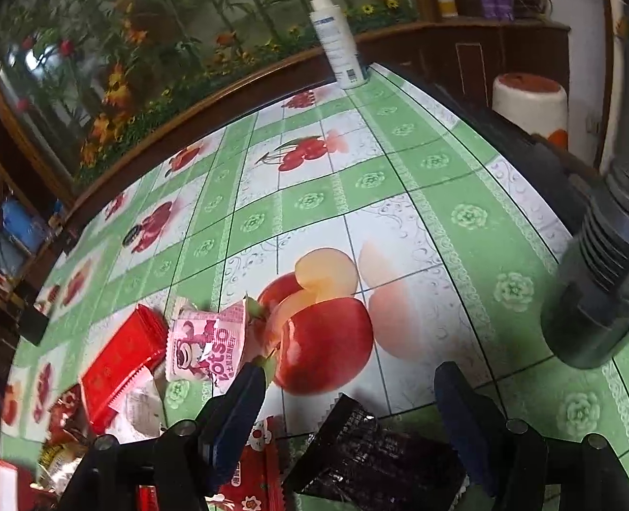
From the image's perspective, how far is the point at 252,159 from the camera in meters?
0.33

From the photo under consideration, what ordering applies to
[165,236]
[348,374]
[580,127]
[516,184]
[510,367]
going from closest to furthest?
[510,367] → [348,374] → [516,184] → [165,236] → [580,127]

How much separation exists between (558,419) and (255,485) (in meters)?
0.13

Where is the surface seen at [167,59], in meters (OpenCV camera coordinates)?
(-0.600, -0.790, 0.916)

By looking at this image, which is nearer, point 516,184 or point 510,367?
point 510,367

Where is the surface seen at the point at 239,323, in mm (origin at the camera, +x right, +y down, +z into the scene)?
(-38, 33, 147)

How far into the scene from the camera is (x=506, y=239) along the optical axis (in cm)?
14.3

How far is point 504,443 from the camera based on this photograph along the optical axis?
0.06 metres

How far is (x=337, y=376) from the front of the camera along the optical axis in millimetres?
132

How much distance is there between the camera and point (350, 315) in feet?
0.50

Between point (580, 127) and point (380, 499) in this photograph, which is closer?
point (380, 499)

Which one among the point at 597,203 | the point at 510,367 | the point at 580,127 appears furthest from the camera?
the point at 580,127

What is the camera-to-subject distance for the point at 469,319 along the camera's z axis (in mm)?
124

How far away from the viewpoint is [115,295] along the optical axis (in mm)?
277

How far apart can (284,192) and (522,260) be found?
0.19 meters

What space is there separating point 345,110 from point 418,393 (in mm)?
330

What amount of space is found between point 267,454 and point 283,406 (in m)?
0.03

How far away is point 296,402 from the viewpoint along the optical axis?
131mm

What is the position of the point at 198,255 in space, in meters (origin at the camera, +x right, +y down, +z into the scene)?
(-0.101, -0.002, 0.250)

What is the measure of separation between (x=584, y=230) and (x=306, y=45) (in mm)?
1200

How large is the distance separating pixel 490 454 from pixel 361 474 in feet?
0.17

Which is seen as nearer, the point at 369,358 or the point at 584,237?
the point at 584,237

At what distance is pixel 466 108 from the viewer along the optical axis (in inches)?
8.93
